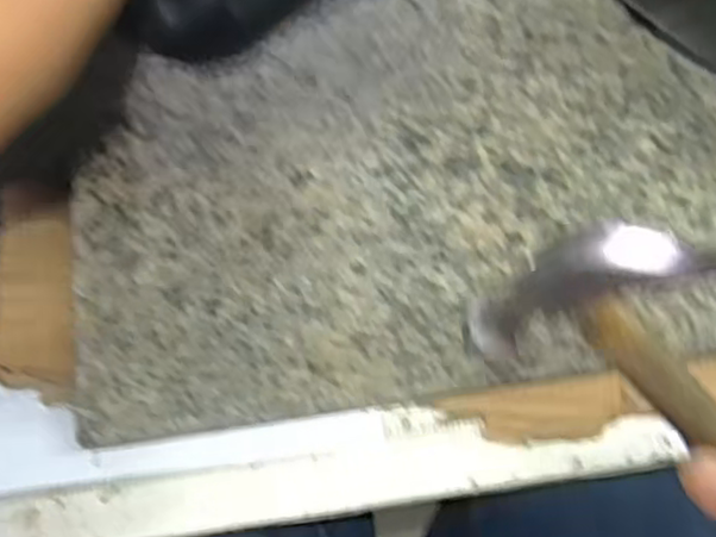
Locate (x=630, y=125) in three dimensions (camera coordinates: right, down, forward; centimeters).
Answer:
(15.2, -8.0, 44.4)

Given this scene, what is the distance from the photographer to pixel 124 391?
40.2 centimetres

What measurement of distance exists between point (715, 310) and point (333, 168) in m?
0.212

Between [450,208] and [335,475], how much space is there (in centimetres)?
14.9

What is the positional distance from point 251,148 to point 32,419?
0.178m

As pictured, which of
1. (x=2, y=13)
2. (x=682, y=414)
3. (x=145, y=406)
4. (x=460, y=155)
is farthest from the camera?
(x=460, y=155)

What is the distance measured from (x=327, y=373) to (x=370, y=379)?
21 millimetres

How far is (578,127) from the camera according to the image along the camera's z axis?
445 mm

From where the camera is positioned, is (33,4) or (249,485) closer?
(33,4)

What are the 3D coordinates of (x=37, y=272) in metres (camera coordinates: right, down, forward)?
(-0.169, 0.002, 0.444)

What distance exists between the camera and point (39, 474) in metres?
0.417

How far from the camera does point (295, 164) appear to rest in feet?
1.445

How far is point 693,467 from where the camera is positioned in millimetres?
287

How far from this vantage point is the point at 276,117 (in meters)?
0.451

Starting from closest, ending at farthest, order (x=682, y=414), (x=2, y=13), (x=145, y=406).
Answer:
(x=2, y=13)
(x=682, y=414)
(x=145, y=406)

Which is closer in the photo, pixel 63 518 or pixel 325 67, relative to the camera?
pixel 63 518

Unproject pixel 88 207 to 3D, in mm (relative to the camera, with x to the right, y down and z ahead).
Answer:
(-140, -32, 436)

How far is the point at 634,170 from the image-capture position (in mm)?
435

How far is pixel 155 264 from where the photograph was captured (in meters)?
0.424

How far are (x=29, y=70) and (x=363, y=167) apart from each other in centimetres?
23.6

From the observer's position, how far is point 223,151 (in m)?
0.444

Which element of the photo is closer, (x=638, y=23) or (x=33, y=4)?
(x=33, y=4)

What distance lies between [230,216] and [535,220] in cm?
16.1
